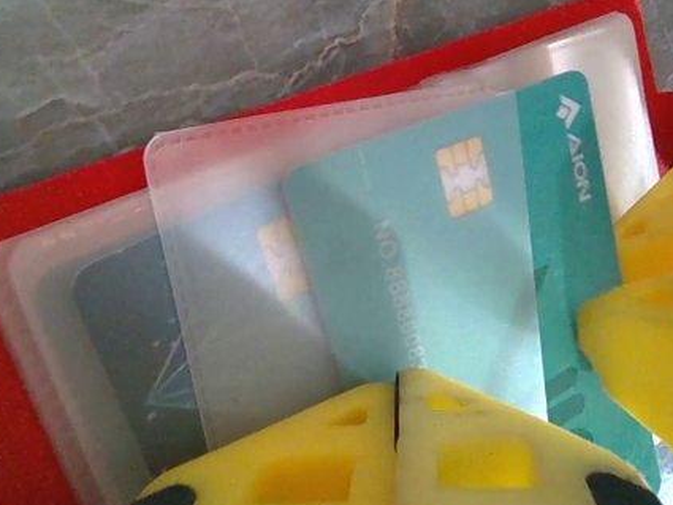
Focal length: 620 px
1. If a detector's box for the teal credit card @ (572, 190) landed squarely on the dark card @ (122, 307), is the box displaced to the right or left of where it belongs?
left
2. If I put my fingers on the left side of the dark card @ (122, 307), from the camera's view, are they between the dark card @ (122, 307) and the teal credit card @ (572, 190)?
no
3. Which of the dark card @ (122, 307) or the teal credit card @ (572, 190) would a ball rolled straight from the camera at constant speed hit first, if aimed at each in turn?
the dark card
